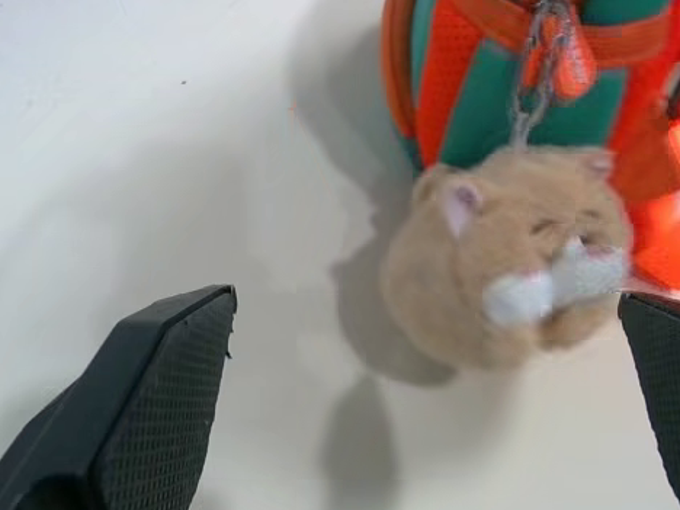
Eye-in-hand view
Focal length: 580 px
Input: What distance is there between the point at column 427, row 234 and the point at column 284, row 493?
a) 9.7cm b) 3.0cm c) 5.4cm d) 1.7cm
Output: a
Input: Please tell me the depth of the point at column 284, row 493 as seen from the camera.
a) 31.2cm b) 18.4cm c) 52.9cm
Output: b
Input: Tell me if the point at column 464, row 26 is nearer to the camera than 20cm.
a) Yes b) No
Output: a
